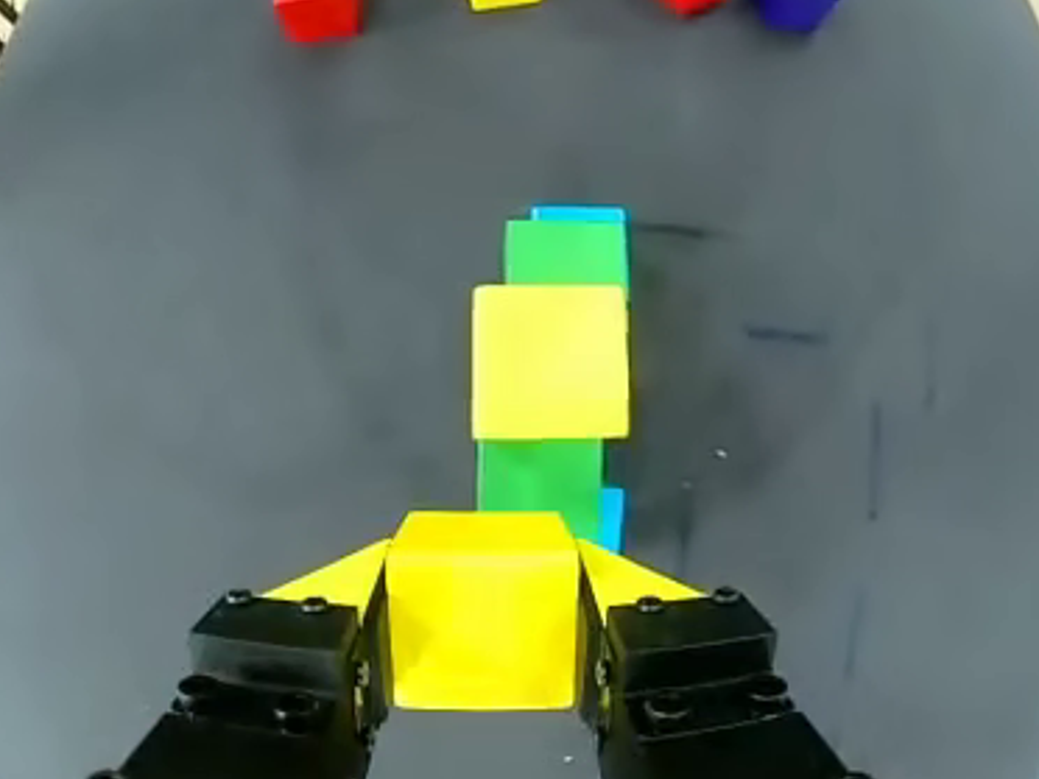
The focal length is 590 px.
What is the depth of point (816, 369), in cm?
20.5
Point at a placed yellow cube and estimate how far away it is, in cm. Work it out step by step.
Position in the image: (551, 342)
Edges: (473, 362), (627, 362)
Span in pixels = 627 − 473 = 154 px
Real span ≈ 3.0 cm
Depth = focal length × real span / span in pixels = 590 × 3.0 / 154 = 11.5 cm
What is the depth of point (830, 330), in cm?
20.7
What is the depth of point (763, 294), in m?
0.209
